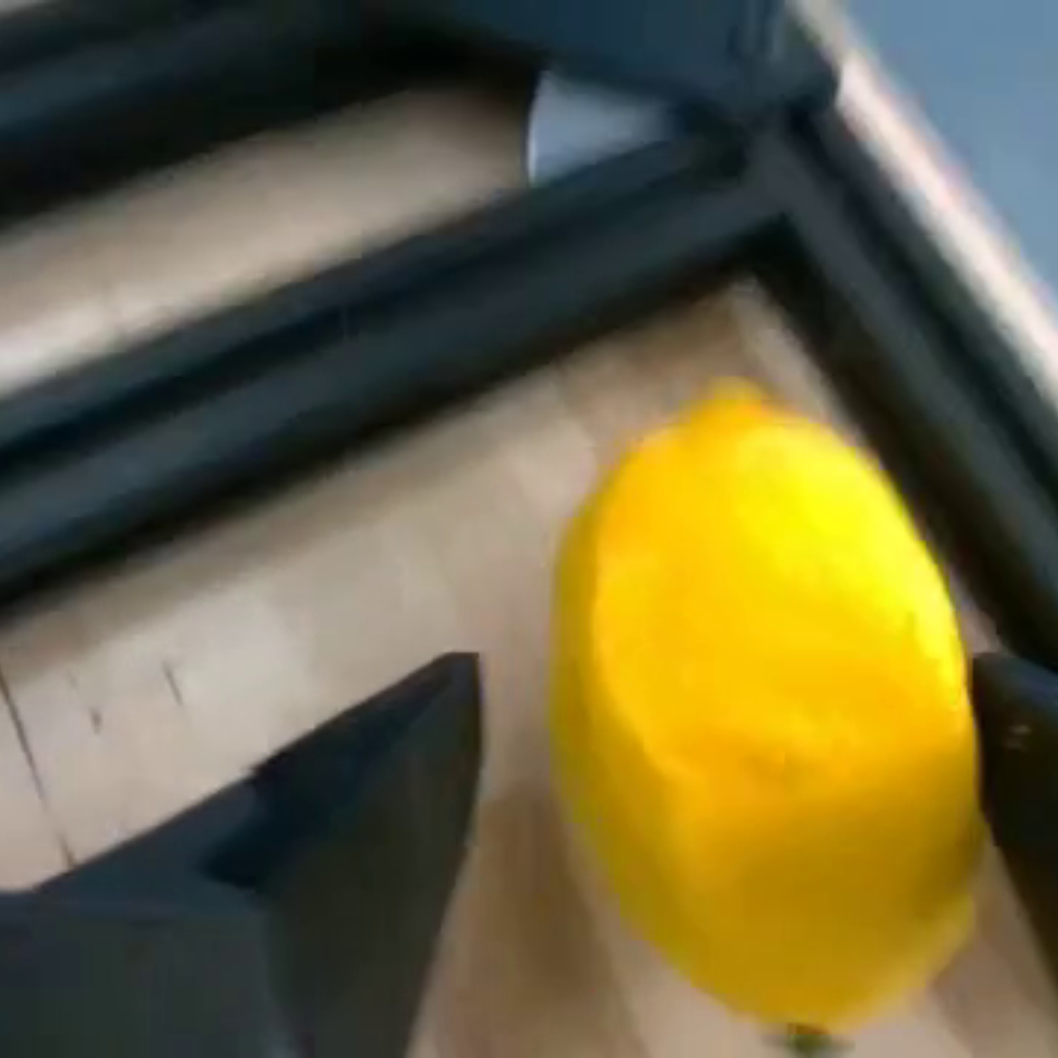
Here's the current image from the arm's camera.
Question: Can you estimate how wide the yellow lemon actually is? In cm, please. Answer in a sentence.
Answer: That'd be about 4.3 cm.

Question: The yellow lemon or the black frame rails, farther from camera? Answer in a sentence.
Answer: It's the black frame rails.

